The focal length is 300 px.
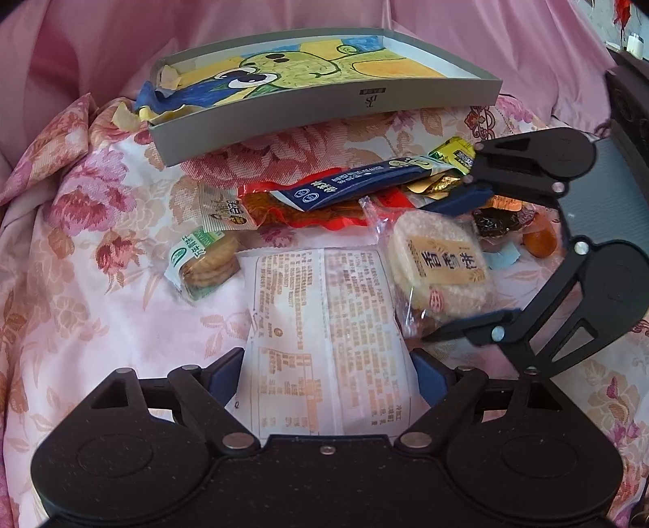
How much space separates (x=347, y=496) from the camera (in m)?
0.043

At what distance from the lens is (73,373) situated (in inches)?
5.42

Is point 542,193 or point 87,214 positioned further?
point 87,214

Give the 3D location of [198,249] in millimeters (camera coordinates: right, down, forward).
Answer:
(-81, -20, 179)

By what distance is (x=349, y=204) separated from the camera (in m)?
0.220

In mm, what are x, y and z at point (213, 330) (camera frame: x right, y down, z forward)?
(-66, 28, 165)

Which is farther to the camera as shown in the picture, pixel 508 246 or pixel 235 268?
pixel 508 246

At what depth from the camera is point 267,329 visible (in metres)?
0.143

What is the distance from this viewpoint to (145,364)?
14.4 centimetres

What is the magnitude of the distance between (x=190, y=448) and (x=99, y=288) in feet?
0.639

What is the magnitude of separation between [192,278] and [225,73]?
0.269 metres

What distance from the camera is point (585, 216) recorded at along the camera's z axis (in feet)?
0.366

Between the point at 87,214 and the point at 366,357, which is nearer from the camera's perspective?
the point at 366,357

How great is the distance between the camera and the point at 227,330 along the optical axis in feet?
0.546

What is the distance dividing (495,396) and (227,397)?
0.103 metres

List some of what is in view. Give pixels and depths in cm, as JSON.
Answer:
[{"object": "shallow grey box", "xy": [324, 118], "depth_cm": 20.6}, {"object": "floral bedspread", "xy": [81, 284], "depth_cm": 18.1}, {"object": "biscuit pack", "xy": [203, 264], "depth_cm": 17.8}, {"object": "white printed snack packet", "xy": [324, 325], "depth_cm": 14.4}, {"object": "blue stick sachet", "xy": [365, 183], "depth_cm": 21.8}]

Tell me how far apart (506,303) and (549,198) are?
8.5 cm

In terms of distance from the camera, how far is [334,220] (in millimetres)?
212
